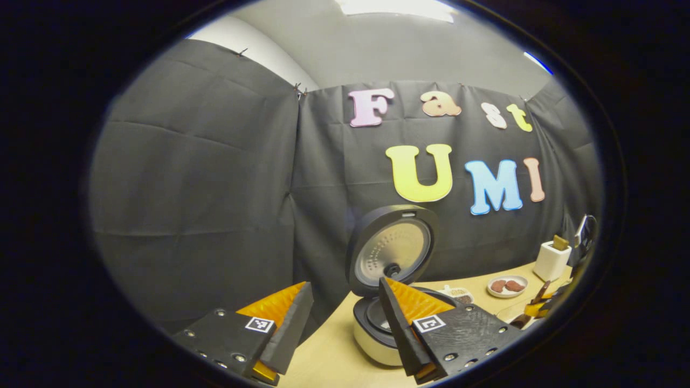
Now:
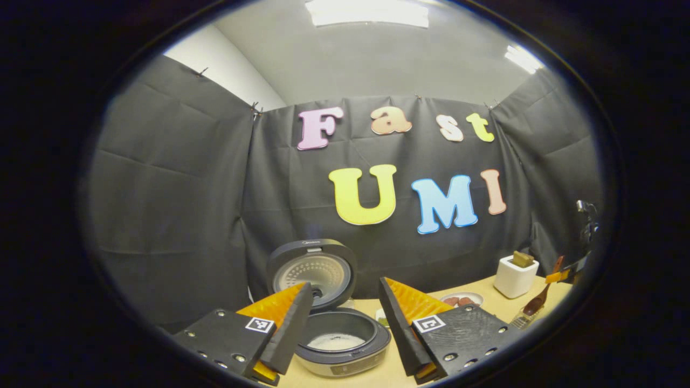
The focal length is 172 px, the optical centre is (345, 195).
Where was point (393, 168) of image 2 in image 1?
[449, 148]
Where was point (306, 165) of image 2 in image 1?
[361, 141]
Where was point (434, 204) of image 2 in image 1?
[485, 186]
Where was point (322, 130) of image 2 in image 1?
[375, 109]
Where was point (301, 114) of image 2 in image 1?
[350, 93]
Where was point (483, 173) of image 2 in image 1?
[525, 161]
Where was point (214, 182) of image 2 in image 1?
[263, 157]
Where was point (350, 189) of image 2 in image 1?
[408, 166]
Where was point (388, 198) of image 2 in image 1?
[445, 176]
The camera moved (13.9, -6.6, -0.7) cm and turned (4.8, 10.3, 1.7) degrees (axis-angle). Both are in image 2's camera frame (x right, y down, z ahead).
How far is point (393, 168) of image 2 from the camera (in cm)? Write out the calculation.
Same point in image 1: (449, 148)
Lens distortion: too large to triangulate
Depth by eye ≈ 88.3 cm
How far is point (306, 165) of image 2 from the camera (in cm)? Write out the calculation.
Same point in image 1: (361, 141)
Lens distortion: too large to triangulate
Depth by eye ≈ 95.0 cm
